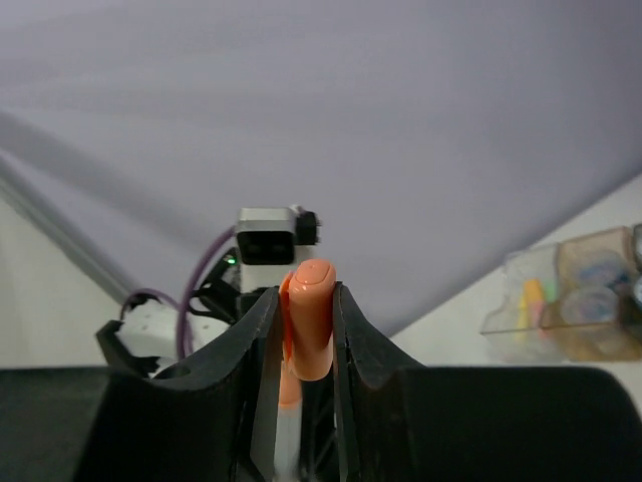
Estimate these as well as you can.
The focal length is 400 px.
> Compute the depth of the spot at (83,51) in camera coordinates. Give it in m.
0.632 m.
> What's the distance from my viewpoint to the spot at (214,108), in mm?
660 mm.
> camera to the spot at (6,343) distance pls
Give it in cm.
81.5 cm.
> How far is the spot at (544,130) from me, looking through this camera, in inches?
25.4 in.
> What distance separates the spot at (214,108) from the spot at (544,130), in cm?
54.7 cm.
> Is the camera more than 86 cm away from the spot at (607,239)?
No.
